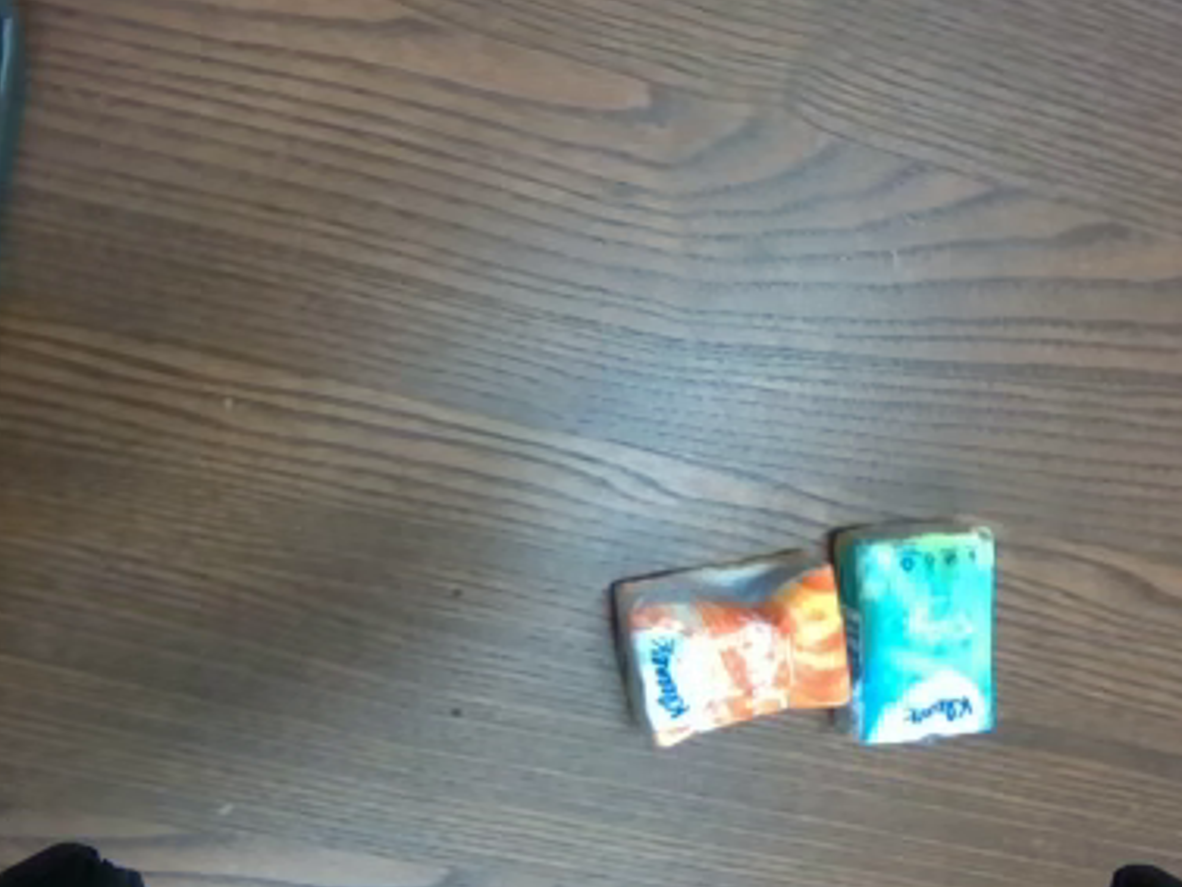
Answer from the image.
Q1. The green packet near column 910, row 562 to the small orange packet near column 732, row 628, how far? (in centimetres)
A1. 6.7 cm

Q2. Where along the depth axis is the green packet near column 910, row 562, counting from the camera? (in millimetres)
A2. 349 mm

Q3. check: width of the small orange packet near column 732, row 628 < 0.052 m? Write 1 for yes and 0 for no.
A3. 0

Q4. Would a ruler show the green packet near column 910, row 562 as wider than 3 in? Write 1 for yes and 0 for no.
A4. 0

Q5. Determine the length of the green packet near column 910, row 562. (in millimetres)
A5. 76 mm

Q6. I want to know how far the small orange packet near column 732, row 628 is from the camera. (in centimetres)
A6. 34.1 cm

